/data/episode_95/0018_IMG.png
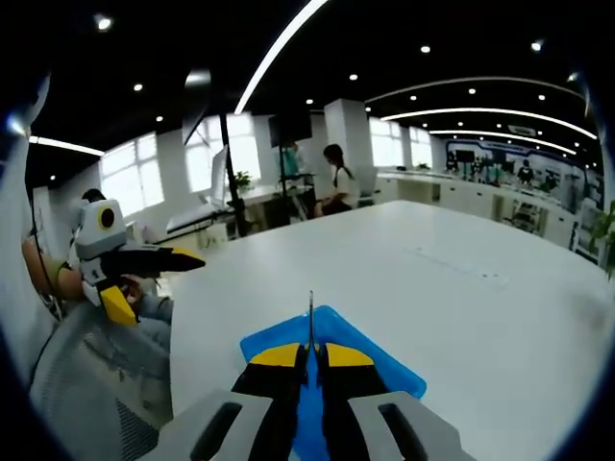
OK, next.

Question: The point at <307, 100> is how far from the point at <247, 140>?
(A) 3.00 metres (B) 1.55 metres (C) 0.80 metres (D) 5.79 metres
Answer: (B)

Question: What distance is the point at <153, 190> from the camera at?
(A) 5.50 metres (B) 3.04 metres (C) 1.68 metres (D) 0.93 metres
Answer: (B)

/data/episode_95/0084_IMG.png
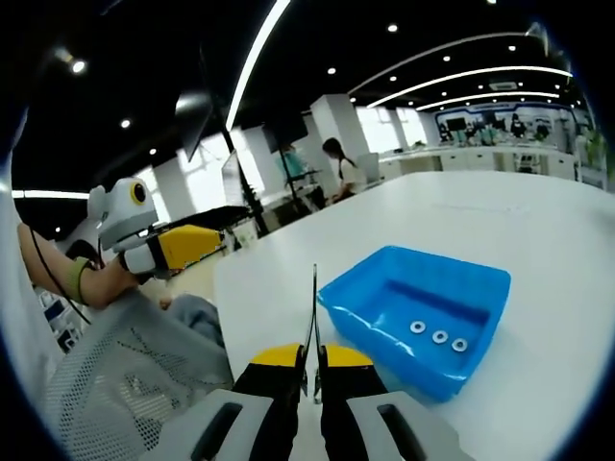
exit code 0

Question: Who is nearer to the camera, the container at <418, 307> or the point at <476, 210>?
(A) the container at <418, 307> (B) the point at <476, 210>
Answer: (A)

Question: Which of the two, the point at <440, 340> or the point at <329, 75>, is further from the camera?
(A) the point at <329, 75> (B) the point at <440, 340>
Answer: (A)

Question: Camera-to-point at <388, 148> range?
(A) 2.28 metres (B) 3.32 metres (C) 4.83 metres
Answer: (C)

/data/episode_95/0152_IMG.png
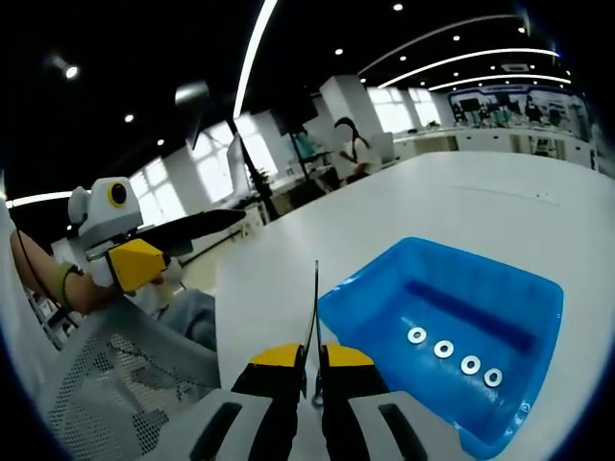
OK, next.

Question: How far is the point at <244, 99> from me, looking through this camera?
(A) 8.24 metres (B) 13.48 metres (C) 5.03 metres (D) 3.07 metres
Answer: (D)

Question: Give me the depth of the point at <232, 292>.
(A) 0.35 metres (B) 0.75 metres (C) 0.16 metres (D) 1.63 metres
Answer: (A)

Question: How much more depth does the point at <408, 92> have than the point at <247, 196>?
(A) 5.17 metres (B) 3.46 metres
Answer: (B)

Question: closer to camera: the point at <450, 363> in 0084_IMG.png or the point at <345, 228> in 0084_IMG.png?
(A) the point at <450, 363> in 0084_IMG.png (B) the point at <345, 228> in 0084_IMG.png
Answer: (A)

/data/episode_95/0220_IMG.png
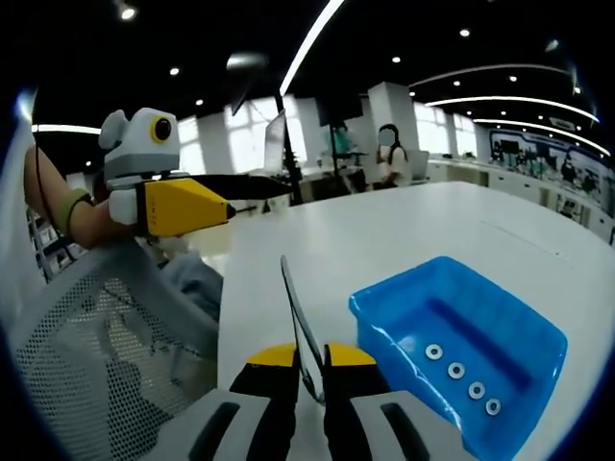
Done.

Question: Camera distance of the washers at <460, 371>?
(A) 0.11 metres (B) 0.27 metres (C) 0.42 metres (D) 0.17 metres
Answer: (A)

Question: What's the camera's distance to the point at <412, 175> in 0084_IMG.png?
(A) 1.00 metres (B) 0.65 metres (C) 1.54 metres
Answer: (A)

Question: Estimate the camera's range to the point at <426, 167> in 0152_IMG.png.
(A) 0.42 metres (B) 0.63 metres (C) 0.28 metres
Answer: (B)

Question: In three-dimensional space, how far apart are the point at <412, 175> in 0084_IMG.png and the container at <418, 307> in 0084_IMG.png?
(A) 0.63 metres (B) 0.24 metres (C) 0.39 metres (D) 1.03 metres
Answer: (D)

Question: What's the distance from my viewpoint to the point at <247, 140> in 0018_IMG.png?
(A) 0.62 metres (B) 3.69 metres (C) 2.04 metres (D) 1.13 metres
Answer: (B)

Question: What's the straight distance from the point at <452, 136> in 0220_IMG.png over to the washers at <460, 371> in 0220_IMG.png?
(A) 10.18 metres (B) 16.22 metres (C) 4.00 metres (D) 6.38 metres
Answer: (D)

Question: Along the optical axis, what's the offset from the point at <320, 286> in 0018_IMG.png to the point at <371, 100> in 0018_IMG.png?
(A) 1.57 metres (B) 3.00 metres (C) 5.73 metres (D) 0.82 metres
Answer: (B)

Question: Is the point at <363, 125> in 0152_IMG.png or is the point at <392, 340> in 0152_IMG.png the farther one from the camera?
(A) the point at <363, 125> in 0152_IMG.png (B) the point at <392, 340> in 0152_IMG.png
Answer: (A)

